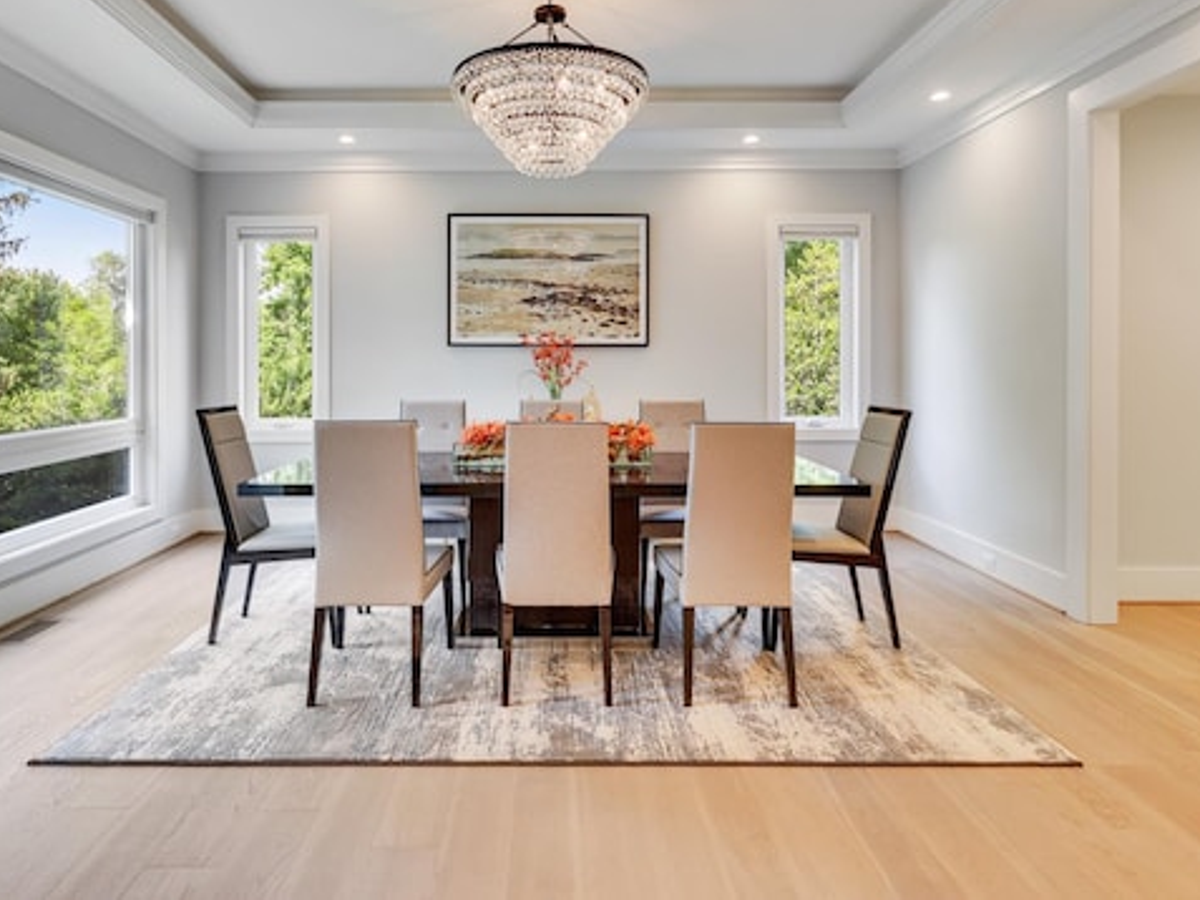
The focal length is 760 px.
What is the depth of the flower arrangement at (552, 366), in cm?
330.9
